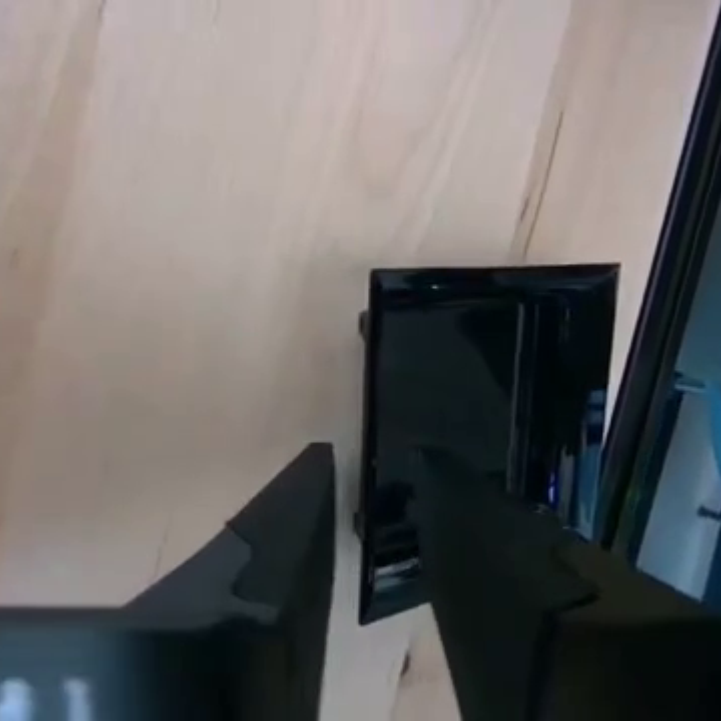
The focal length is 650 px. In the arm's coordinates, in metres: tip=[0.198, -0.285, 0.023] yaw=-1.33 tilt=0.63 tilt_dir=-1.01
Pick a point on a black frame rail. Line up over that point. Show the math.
Black frame rail: at (683, 261)
Where the gripper would land: (379, 476)
Error right in the picture ≈ 0.106 m
Error up in the picture ≈ 0.036 m
Picture right, in the arm's axes = (cos(yaw), sin(yaw)) = (cos(-1.33), sin(-1.33)) = (0.238, -0.971)
Picture up, in the arm's axes = (-sin(yaw), cos(yaw)) = (0.971, 0.238)
Move = error right × picture right + error up × picture up = 0.106 × (0.238, -0.971) + 0.036 × (0.971, 0.238) = (0.060, -0.094) m
New position = tip + move = (0.198, -0.285) + (0.060, -0.094) = (0.258, -0.379) m
Distance to move = √(0.060² + (-0.094)²) = 0.112 m
Lined up before moving (within 0.02 m)? 0.112 ≥ 0.02, so no
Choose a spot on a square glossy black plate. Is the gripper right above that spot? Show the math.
Square glossy black plate: at (485, 381)
Where the gripper would land: (379, 476)
Error right in the picture ≈ 0.019 m
Error up in the picture ≈ 0.015 m
Picture right, in the arm's axes = (cos(yaw), sin(yaw)) = (cos(-1.33), sin(-1.33)) = (0.238, -0.971)
Picture up, in the arm's axes = (-sin(yaw), cos(yaw)) = (0.971, 0.238)
Move = error right × picture right + error up × picture up = 0.019 × (0.238, -0.971) + 0.015 × (0.971, 0.238) = (0.019, -0.015) m
New position = tip + move = (0.198, -0.285) + (0.019, -0.015) = (0.217, -0.300) m
Distance to move = √(0.019² + (-0.015)²) = 0.024 m
Lined up (within 0.02 m)? 0.024 ≥ 0.02, so no
